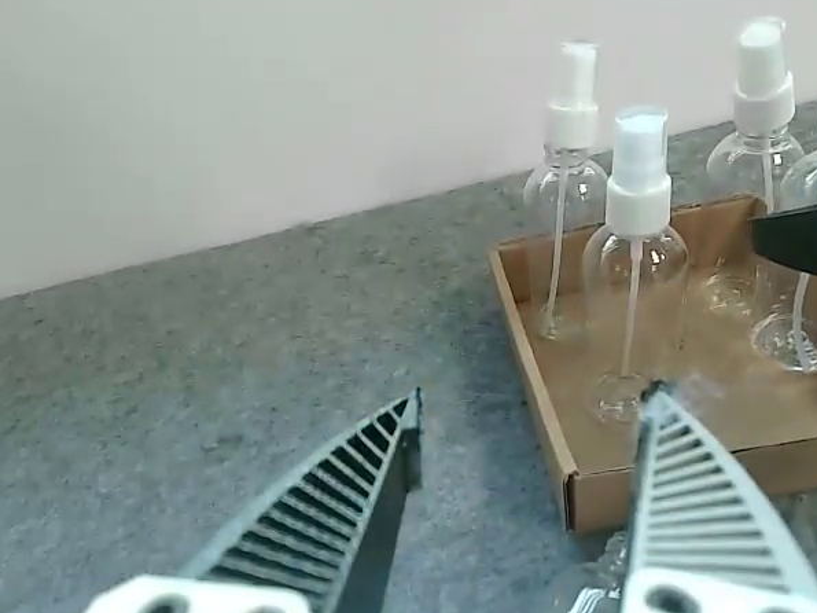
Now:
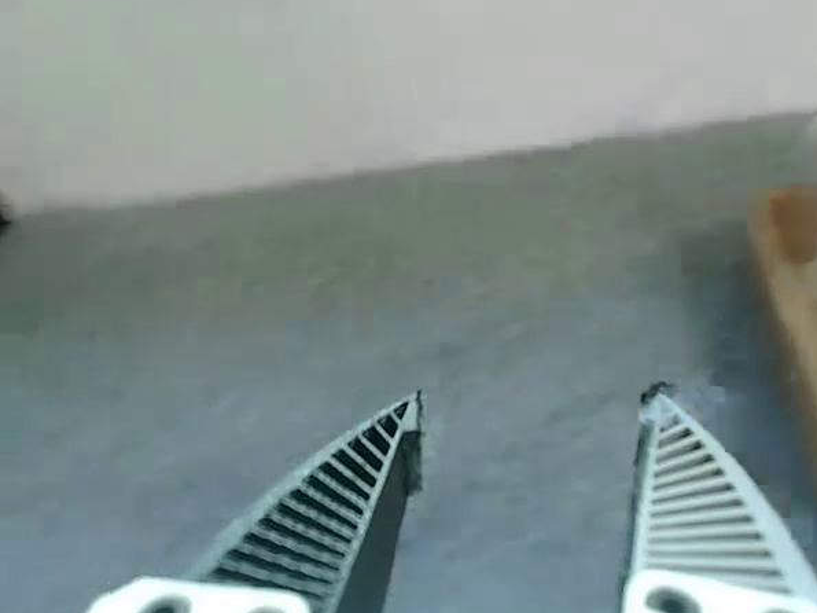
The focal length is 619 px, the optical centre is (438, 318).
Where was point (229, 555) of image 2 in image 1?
on the gripper
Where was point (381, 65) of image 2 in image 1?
[147, 150]
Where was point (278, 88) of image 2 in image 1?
[36, 182]
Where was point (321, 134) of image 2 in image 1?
[94, 223]
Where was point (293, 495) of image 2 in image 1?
on the gripper
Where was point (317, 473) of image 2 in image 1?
on the gripper
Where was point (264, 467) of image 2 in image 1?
[44, 595]
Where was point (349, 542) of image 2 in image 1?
on the gripper
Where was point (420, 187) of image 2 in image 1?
[210, 266]
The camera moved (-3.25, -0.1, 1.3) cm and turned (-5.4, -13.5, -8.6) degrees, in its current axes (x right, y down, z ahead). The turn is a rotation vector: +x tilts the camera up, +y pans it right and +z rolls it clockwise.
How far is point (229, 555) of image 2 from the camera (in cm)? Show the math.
Same point in image 1: it moves with the camera, so can't triangulate
Depth ≈ 8.7 cm
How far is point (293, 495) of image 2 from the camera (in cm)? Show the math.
Same point in image 1: it moves with the camera, so can't triangulate
Depth ≈ 10.0 cm
